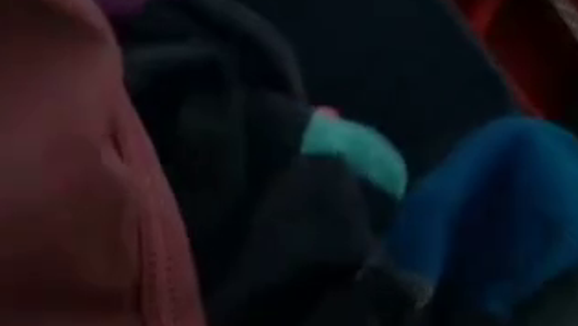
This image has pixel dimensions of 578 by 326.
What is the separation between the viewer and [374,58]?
0.22 metres

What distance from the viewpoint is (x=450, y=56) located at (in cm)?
21.6

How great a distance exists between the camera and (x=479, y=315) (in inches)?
3.35

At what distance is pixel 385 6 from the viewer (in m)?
0.22

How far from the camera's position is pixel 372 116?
217 mm
